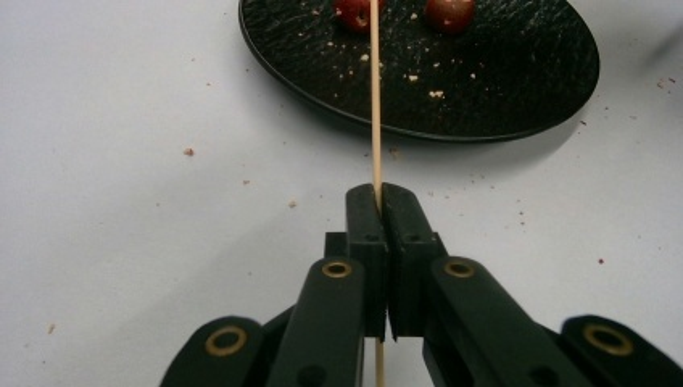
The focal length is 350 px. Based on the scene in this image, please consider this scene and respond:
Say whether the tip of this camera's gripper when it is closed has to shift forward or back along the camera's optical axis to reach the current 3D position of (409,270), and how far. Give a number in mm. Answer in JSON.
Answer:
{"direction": "back", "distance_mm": 40}

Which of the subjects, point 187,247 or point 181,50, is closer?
point 187,247

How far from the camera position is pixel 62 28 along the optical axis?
20.5 centimetres

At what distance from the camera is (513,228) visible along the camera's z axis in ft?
0.507

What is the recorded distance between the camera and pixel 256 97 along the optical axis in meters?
0.186

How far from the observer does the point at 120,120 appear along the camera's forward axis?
17.0 cm

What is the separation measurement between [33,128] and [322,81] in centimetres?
13.9

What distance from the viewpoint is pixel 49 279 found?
12.6 centimetres

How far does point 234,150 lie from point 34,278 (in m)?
0.089

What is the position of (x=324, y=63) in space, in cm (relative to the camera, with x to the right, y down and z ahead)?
(-0.9, -6.9, 18.6)

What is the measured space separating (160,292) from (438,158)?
0.135 meters

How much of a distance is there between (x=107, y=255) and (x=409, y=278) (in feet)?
0.395

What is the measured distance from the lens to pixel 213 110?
0.587 ft

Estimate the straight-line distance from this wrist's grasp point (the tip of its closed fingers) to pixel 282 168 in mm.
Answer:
64

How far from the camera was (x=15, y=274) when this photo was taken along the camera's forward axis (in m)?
0.126

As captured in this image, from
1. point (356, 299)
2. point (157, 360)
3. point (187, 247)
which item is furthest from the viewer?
point (187, 247)

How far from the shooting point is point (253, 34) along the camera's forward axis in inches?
7.06

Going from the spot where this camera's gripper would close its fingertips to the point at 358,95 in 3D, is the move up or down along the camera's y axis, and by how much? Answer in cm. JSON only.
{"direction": "up", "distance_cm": 5.5}

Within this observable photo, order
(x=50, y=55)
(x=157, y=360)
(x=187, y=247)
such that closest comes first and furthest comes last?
(x=157, y=360), (x=187, y=247), (x=50, y=55)

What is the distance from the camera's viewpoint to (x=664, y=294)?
0.143m

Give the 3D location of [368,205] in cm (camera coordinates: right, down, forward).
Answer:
(0.7, 0.3, 9.0)

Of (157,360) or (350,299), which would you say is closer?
(350,299)

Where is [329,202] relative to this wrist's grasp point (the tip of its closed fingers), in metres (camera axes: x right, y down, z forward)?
(-0.015, -0.004, 0.041)

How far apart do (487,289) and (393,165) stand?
112 mm

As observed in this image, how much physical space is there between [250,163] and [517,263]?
0.125m

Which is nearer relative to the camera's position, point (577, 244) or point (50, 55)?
point (577, 244)

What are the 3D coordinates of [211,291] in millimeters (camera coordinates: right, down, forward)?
(-48, 36, 129)
